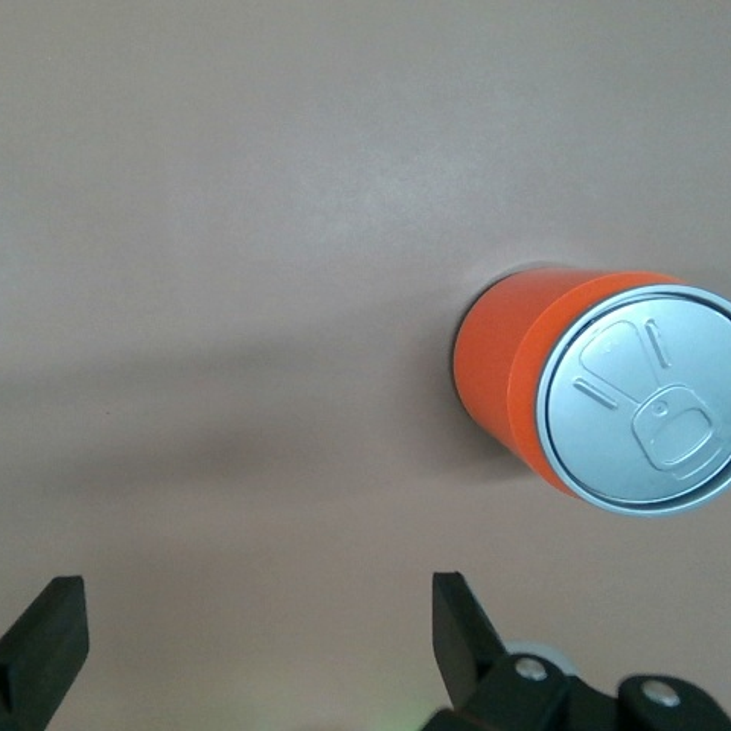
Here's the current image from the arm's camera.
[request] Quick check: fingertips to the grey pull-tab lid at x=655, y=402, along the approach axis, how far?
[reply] Around 24.0 cm
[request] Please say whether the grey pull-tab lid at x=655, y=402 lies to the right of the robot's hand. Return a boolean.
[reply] True
